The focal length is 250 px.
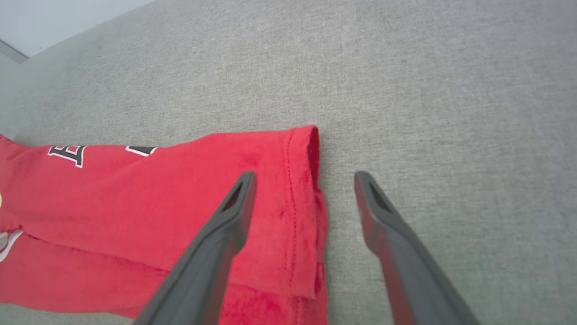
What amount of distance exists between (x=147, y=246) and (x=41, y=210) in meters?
0.144

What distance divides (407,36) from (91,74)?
386 millimetres

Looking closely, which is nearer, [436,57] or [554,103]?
[554,103]

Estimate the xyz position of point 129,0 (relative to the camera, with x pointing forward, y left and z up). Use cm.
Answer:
(58.9, 37.1, 37.8)

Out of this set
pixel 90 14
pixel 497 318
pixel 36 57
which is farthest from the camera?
pixel 90 14

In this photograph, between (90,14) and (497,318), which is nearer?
(497,318)

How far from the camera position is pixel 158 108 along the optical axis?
0.250 m

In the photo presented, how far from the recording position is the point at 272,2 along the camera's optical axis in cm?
27.1

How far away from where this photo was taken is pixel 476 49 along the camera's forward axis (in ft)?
0.550

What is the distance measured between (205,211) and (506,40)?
0.241 metres

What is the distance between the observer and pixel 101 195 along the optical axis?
0.214 meters

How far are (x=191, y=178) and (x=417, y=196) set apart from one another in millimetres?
151

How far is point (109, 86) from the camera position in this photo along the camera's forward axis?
30.3 cm

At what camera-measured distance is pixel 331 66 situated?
200mm

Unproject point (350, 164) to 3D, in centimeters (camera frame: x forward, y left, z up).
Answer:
(16.4, -4.1, -0.1)

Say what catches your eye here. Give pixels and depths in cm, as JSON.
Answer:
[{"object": "red hem", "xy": [303, 214], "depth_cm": 13.8}]

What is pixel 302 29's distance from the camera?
0.760ft

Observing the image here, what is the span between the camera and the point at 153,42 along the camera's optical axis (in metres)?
0.320
